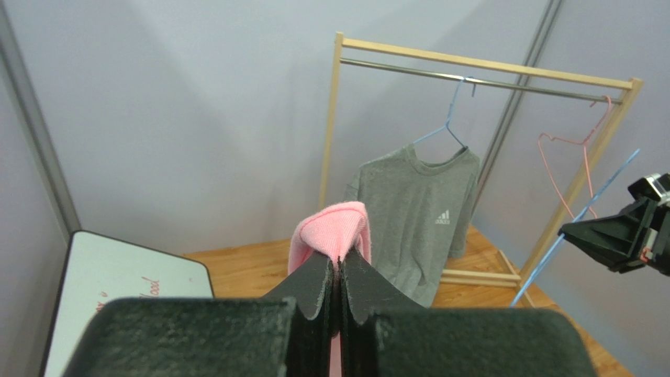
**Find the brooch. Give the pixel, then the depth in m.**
I can't tell, because I don't see any brooch.

